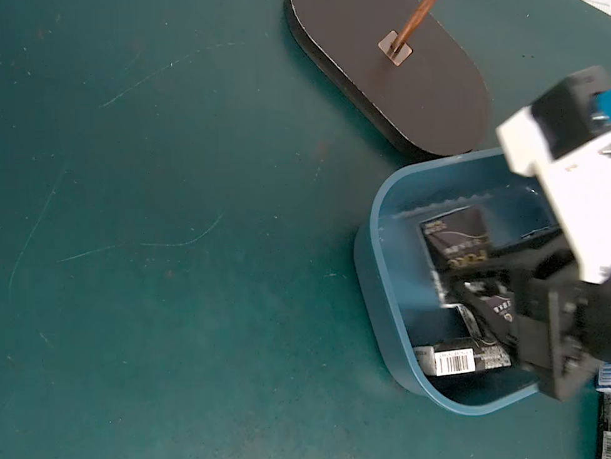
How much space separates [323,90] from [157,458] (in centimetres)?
29.2

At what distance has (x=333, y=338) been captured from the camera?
309 mm

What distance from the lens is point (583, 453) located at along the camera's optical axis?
0.328 metres

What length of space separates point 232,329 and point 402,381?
0.414 feet

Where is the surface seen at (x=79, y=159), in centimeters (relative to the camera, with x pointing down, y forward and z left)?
(-4.3, 30.6, 15.5)

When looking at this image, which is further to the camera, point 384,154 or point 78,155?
point 384,154

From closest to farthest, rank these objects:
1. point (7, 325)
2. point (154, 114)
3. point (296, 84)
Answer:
1. point (7, 325)
2. point (154, 114)
3. point (296, 84)

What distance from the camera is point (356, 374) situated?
30.5cm

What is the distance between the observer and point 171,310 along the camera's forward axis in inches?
11.40

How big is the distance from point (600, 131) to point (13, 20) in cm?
37.9

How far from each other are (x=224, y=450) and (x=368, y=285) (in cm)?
14.4

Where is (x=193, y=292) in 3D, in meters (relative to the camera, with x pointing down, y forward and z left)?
(0.042, 0.296, 0.077)

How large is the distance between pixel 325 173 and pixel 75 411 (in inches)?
9.25

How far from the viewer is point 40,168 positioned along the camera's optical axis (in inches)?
11.75

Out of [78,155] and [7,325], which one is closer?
[7,325]

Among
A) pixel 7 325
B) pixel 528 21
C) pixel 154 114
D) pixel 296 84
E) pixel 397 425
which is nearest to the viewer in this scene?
pixel 7 325

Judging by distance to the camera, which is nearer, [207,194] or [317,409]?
[317,409]

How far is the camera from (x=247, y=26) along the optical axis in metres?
0.372

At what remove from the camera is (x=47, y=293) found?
275 mm

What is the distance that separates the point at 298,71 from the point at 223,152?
0.098 metres

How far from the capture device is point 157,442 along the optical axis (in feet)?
0.862

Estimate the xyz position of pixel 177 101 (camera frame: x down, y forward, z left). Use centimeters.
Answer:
(-8.9, 33.7, 9.6)

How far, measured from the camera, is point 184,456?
0.263 meters
